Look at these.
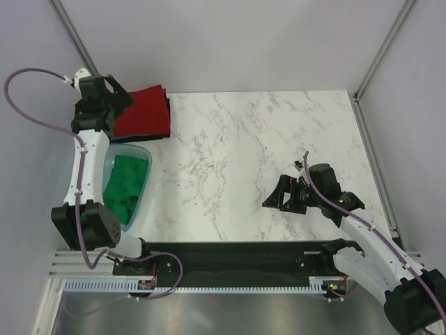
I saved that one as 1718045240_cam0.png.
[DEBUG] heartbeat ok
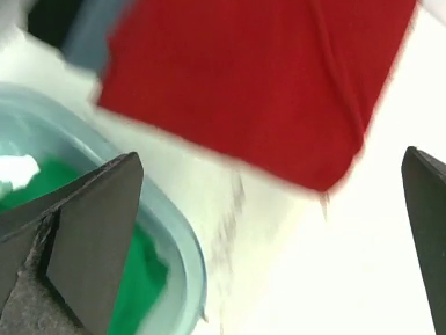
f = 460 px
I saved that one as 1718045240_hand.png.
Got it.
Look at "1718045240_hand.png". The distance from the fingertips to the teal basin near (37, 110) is 0.258 metres.
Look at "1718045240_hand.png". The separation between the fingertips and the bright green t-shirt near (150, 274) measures 0.264 metres.
